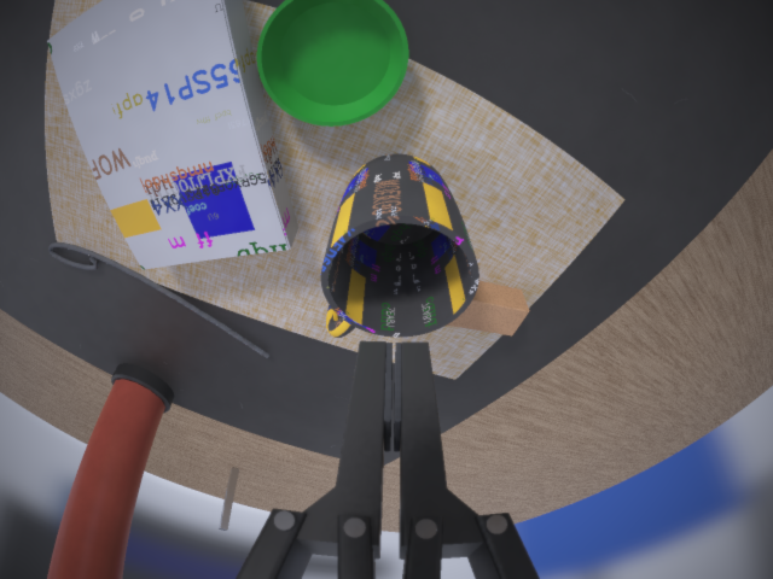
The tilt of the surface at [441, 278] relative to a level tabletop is 89°.
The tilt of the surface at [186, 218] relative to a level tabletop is 0°.
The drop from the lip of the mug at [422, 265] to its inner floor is 75mm.
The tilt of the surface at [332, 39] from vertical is 90°.
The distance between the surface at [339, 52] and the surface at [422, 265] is 132mm.
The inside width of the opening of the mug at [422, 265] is 65mm.
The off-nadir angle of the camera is 42°.
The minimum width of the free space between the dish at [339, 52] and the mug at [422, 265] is 26mm.
